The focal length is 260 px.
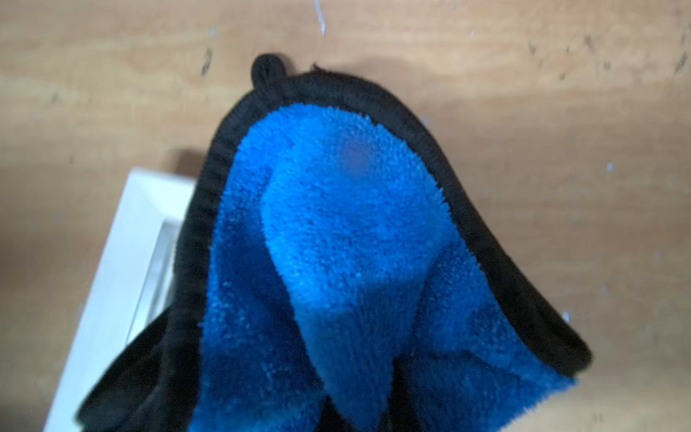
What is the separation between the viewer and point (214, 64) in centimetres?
14.2

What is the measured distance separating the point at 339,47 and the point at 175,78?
87mm

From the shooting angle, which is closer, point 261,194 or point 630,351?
point 261,194

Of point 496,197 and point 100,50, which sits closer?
point 496,197

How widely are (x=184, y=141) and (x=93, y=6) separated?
0.316 feet

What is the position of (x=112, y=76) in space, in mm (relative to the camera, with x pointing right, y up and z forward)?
(-123, 69, 144)

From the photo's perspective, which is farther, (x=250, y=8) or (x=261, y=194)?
(x=250, y=8)

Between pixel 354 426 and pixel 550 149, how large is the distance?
0.461 feet

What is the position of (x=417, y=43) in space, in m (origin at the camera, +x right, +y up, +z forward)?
(0.038, 0.085, 0.139)

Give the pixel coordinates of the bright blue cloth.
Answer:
(342, 250)

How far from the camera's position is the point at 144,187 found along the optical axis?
0.430ft

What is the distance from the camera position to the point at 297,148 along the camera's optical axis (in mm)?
85

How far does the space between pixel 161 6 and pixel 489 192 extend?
19.8 centimetres

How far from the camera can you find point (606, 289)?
0.376 feet

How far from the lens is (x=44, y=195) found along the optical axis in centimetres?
13.3

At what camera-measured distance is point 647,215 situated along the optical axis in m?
0.119

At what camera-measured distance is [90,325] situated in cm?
11.9

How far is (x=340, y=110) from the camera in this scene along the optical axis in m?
0.088
